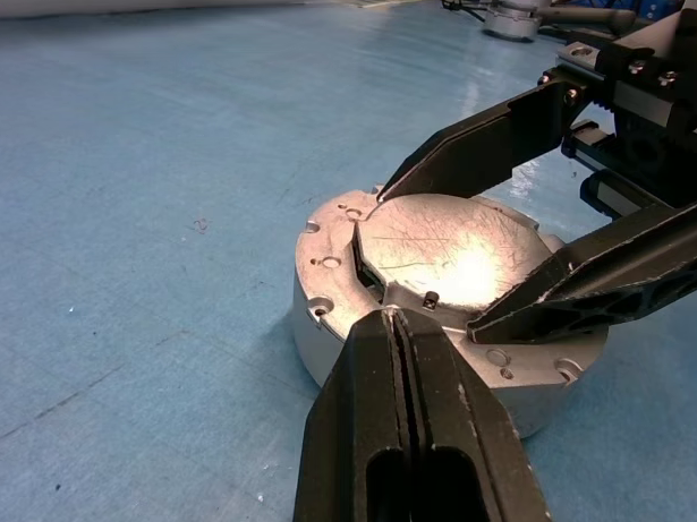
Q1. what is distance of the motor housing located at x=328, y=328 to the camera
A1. approximately 10.7 centimetres

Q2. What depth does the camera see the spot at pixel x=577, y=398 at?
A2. approximately 14.7 centimetres

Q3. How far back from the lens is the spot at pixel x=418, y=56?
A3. approximately 53.7 centimetres

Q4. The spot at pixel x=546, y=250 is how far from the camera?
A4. approximately 12.7 centimetres

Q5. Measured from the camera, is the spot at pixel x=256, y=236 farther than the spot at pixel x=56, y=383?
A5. yes

